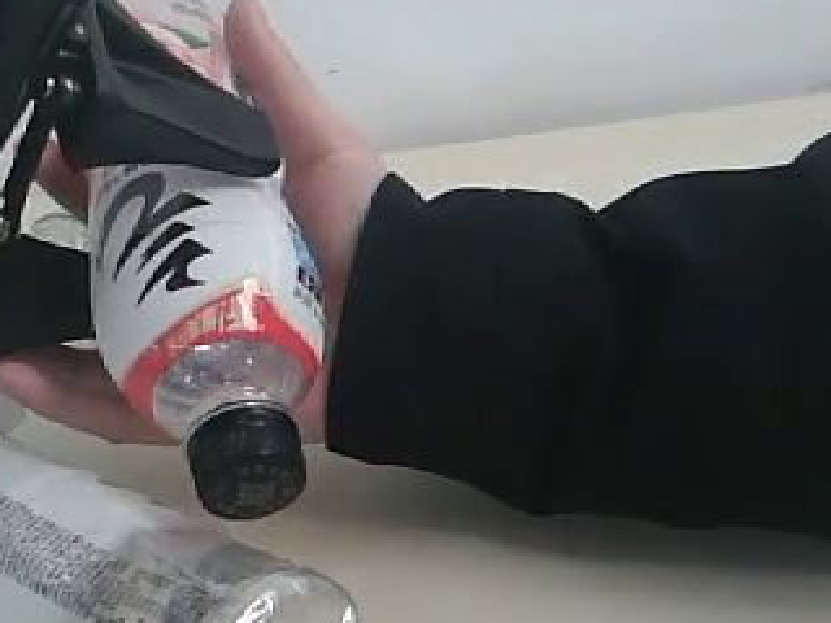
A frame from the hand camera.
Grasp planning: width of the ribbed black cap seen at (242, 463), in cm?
2.5 cm.
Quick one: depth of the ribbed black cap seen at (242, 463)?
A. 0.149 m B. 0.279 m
B. 0.279 m
